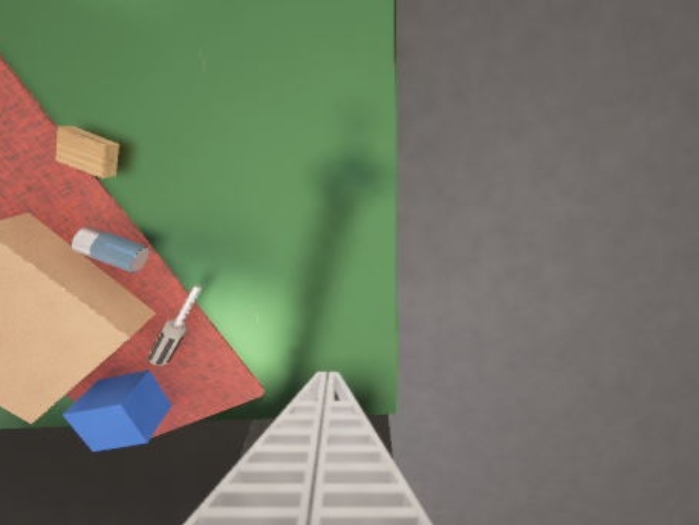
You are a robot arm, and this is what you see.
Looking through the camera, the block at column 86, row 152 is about twenty-five centimetres away.
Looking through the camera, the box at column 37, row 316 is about twenty-eight centimetres away.
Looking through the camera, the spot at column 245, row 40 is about twenty-three centimetres away.
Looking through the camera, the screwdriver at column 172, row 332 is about thirty-one centimetres away.
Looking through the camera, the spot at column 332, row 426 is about nine centimetres away.
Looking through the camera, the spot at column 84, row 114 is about twenty-five centimetres away.
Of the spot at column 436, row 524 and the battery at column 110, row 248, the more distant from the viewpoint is the spot at column 436, row 524.
